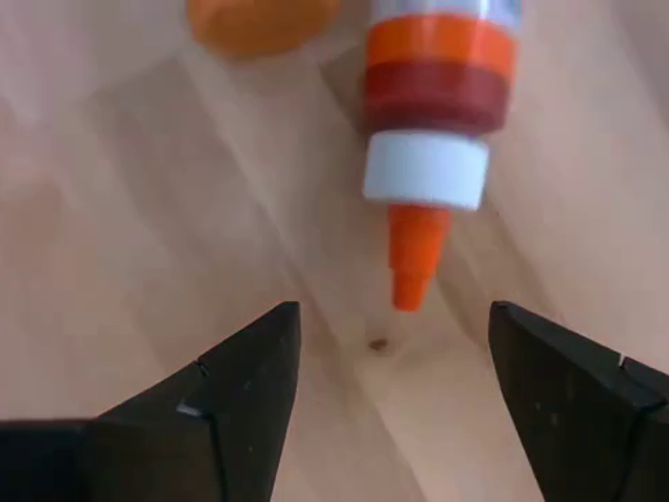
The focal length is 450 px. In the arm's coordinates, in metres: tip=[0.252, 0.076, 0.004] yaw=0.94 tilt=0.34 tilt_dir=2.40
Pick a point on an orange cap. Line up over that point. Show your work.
Orange cap: pixel (418, 222)
Going straight down, the gripper lands at: (399, 315)
Error right in the image ≈ 0.002 m
Error up in the image ≈ 0.025 m
Image right, in the arm's axes = (cos(yaw), sin(yaw)) = (cos(0.94), sin(0.94)) = (0.590, 0.808)
Image up, in the arm's axes = (-sin(yaw), cos(yaw)) = (-0.808, 0.590)
Move = error right × image right + error up × image up = 0.002 × (0.590, 0.808) + 0.025 × (-0.808, 0.590) = (-0.019, 0.016) m
New position = tip + move = (0.252, 0.076) + (-0.019, 0.016) = (0.233, 0.092) m
Length of the move = √((-0.019)² + 0.016²) = 0.025 m
Already lined up (within 0.02 m)? 0.025 ≥ 0.02, so no
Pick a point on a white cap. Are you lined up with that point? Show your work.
White cap: pixel (428, 165)
Going straight down, the gripper lands at: (399, 315)
Error right in the image ≈ 0.003 m
Error up in the image ≈ 0.038 m
Image right, in the arm's axes = (cos(yaw), sin(yaw)) = (cos(0.94), sin(0.94)) = (0.590, 0.808)
Image up, in the arm's axes = (-sin(yaw), cos(yaw)) = (-0.808, 0.590)
Move = error right × image right + error up × image up = 0.003 × (0.590, 0.808) + 0.038 × (-0.808, 0.590) = (-0.029, 0.025) m
New position = tip + move = (0.252, 0.076) + (-0.029, 0.025) = (0.223, 0.101) m
Length of the move = √((-0.029)² + 0.025²) = 0.038 m
Lined up (within 0.02 m)? 0.038 ≥ 0.02, so no
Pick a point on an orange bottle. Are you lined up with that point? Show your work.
Orange bottle: pixel (248, 28)
Going straight down, the gripper lands at: (399, 315)
Error right in the image ≈ -0.038 m
Error up in the image ≈ 0.070 m
Image right, in the arm's axes = (cos(yaw), sin(yaw)) = (cos(0.94), sin(0.94)) = (0.590, 0.808)
Image up, in the arm's axes = (-sin(yaw), cos(yaw)) = (-0.808, 0.590)
Move = error right × image right + error up × image up = -0.038 × (0.590, 0.808) + 0.070 × (-0.808, 0.590) = (-0.079, 0.011) m
New position = tip + move = (0.252, 0.076) + (-0.079, 0.011) = (0.173, 0.087) m
Length of the move = √((-0.079)² + 0.011²) = 0.080 m
Lined up (within 0.02 m)? 0.080 ≥ 0.02, so no
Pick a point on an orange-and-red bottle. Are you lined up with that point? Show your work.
Orange-and-red bottle: pixel (441, 41)
Going straight down, the gripper lands at: (399, 315)
Error right in the image ≈ 0.005 m
Error up in the image ≈ 0.063 m
Image right, in the arm's axes = (cos(yaw), sin(yaw)) = (cos(0.94), sin(0.94)) = (0.590, 0.808)
Image up, in the arm's axes = (-sin(yaw), cos(yaw)) = (-0.808, 0.590)
Move = error right × image right + error up × image up = 0.005 × (0.590, 0.808) + 0.063 × (-0.808, 0.590) = (-0.048, 0.041) m
New position = tip + move = (0.252, 0.076) + (-0.048, 0.041) = (0.204, 0.117) m
Length of the move = √((-0.048)² + 0.041²) = 0.063 m
Lined up (within 0.02 m)? 0.063 ≥ 0.02, so no
